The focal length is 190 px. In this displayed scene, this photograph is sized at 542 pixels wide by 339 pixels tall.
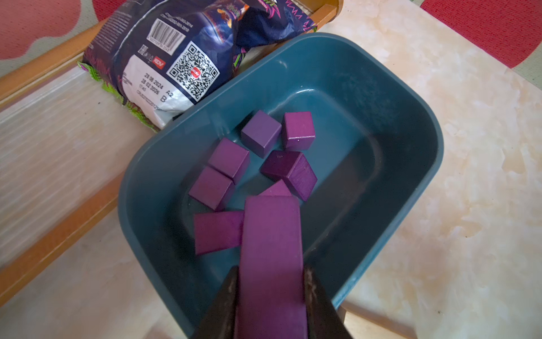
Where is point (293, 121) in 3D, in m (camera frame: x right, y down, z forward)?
(0.026, -0.042, 0.192)

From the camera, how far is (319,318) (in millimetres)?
63

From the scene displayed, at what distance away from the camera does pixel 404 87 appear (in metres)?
0.169

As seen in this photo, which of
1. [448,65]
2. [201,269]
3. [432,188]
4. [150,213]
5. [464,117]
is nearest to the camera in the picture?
[150,213]

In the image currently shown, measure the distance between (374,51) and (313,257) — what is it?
10.94 inches

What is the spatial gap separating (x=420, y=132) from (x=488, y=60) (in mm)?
254

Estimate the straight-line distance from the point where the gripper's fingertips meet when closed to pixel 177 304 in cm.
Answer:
6.2

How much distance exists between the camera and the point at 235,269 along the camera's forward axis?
0.089 m

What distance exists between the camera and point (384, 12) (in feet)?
0.987

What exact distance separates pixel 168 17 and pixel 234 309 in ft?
0.673

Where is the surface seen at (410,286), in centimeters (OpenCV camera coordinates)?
(13.8, 11.0, 18.3)

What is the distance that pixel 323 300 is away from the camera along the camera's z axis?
7.0 centimetres

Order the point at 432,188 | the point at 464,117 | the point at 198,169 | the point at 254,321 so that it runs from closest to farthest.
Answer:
1. the point at 254,321
2. the point at 198,169
3. the point at 432,188
4. the point at 464,117

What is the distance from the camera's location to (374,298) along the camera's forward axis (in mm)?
178

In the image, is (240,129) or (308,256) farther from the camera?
(240,129)

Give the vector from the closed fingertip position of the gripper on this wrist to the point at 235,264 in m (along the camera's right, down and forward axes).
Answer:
(-0.030, 0.035, 0.080)

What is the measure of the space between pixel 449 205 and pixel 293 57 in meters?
0.228

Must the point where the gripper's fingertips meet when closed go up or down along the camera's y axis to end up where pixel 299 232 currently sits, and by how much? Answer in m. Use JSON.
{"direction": "up", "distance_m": 0.021}

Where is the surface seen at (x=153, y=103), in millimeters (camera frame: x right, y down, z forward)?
(-90, -46, 149)

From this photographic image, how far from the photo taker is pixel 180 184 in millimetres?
184

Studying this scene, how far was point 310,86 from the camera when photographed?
0.231 meters

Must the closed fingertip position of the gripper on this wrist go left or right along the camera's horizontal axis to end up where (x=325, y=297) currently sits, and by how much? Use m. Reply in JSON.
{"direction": "right", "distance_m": 0.022}

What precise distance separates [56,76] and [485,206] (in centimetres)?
50.8

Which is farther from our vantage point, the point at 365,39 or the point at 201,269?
the point at 365,39

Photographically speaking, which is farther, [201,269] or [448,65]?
[448,65]

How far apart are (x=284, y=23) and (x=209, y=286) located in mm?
244

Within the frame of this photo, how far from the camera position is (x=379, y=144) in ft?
0.700
